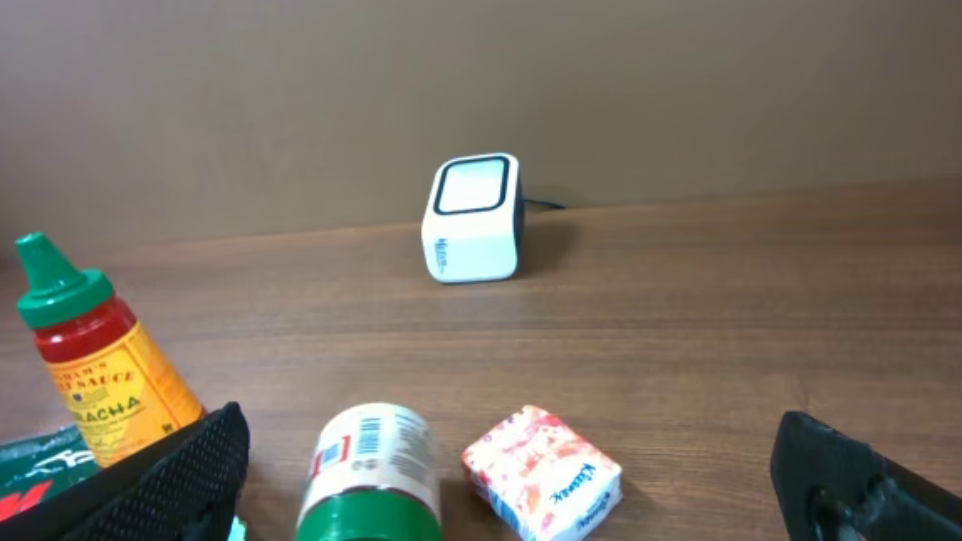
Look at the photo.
Which border of the frame, right or left, lies nearest the green lid near (x=69, y=291)? Left
Which direction in the picture, left or right, would the green packet near (x=32, y=466) travel if it were pushed directly away from the gripper? Left
Suppose a robot must pull the green packet near (x=32, y=466), not push it, so it lines up with the image centre. Which side of the green packet near (x=32, y=466) should the gripper hold, right or left? Right
Should a planner that only sees the right half of the picture be able to grasp the green lid near (x=69, y=291)? No
